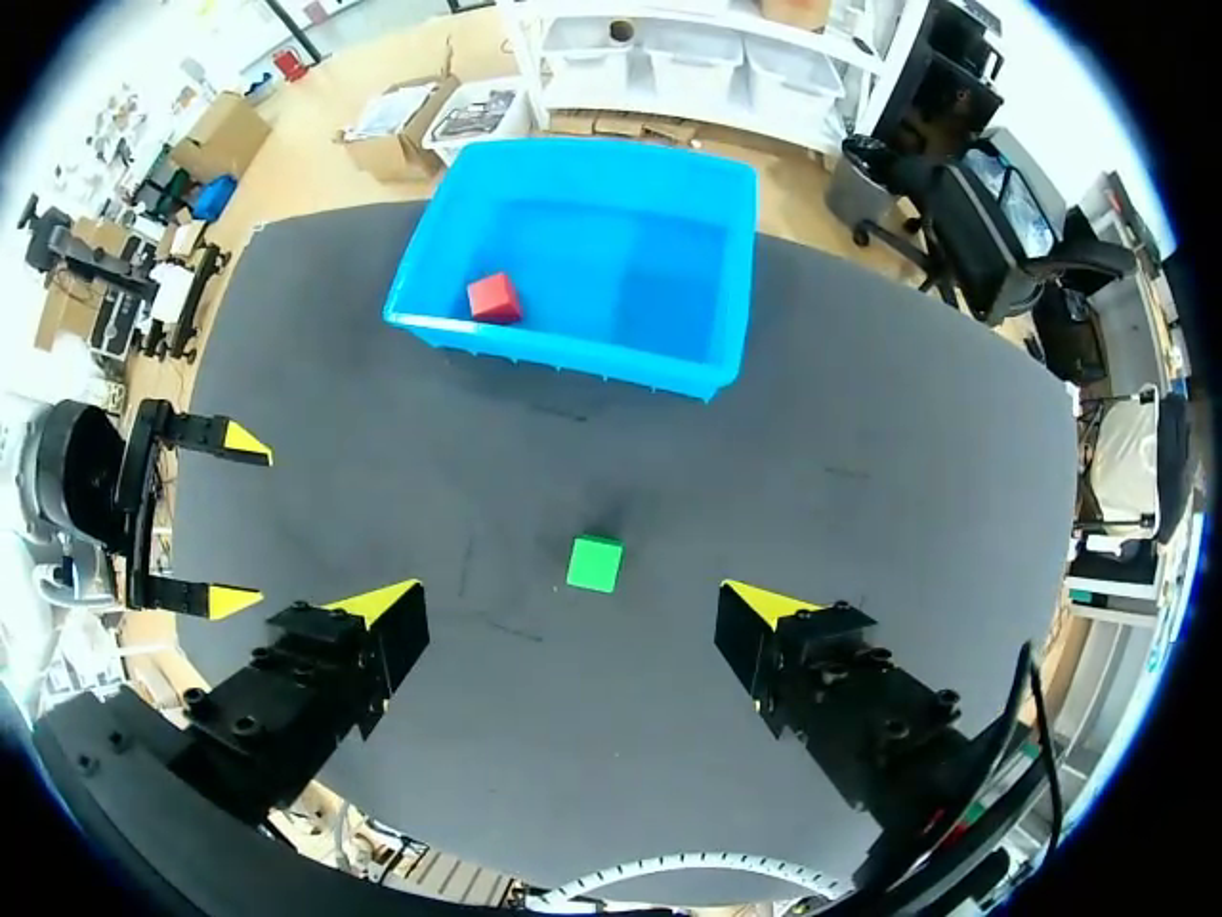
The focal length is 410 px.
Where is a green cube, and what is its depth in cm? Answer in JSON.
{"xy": [594, 562], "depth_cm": 23.7}
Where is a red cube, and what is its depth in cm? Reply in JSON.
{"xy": [493, 295], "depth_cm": 26.5}
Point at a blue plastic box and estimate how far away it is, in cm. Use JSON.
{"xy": [575, 352], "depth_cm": 21.3}
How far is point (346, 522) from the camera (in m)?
0.293
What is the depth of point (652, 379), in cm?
25.0
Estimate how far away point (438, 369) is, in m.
0.296
